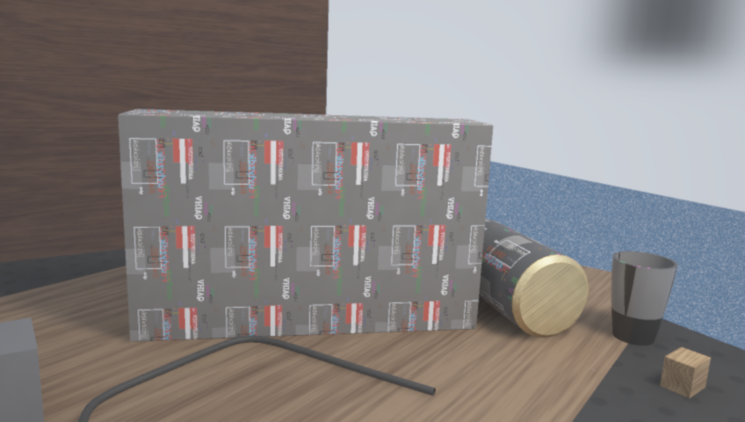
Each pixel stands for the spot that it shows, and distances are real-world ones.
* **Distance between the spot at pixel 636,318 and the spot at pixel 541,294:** 3 in
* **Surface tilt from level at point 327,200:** 90 degrees
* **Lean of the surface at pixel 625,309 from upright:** 8 degrees
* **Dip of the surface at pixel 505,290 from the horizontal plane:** 85 degrees
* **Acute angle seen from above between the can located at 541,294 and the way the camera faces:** 18 degrees
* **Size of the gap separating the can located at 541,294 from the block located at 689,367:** 3 in
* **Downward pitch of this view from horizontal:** 13 degrees
